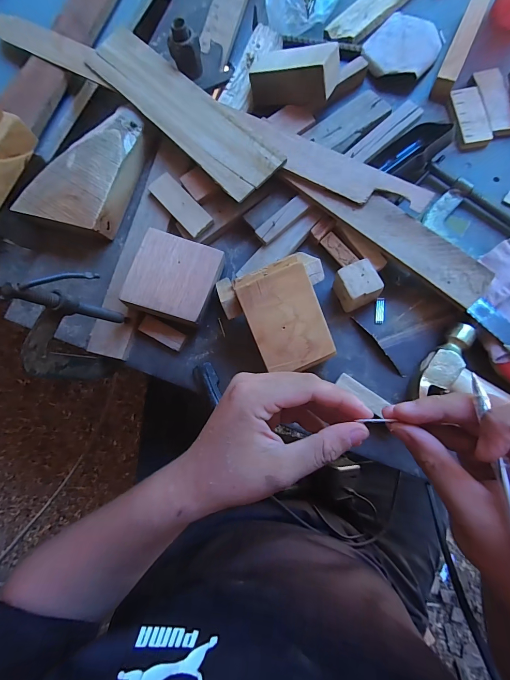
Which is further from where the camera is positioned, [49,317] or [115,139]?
[115,139]

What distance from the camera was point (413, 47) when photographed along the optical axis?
15.95 inches

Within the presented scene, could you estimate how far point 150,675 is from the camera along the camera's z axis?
171mm

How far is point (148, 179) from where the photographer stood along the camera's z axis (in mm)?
411

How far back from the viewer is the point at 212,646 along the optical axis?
186mm

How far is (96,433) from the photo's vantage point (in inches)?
39.55

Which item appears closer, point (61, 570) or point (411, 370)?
point (61, 570)

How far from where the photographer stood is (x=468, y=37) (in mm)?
396

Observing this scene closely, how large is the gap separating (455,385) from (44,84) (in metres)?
0.636

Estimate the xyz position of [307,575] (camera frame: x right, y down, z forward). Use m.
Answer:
(0.049, 0.219, 0.294)

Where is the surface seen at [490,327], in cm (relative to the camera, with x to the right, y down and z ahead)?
(23.0, -1.2, 30.9)

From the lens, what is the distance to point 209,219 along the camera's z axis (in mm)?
376

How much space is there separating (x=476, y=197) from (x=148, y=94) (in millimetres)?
414

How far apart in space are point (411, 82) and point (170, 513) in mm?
550

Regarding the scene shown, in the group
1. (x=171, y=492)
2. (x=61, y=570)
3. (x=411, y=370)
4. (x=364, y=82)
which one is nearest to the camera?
(x=171, y=492)

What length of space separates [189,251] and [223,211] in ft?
0.249

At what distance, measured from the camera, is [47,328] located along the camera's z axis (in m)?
0.282

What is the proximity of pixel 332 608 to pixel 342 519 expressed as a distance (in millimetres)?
211

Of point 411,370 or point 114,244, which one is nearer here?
point 411,370

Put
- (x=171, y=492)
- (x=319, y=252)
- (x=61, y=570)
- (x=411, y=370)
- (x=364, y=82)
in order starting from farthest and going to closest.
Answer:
(x=364, y=82)
(x=319, y=252)
(x=411, y=370)
(x=61, y=570)
(x=171, y=492)

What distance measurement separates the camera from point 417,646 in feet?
0.816

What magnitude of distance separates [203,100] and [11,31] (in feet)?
1.083

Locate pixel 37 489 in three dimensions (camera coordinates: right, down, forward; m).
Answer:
(-0.669, 0.461, 0.974)
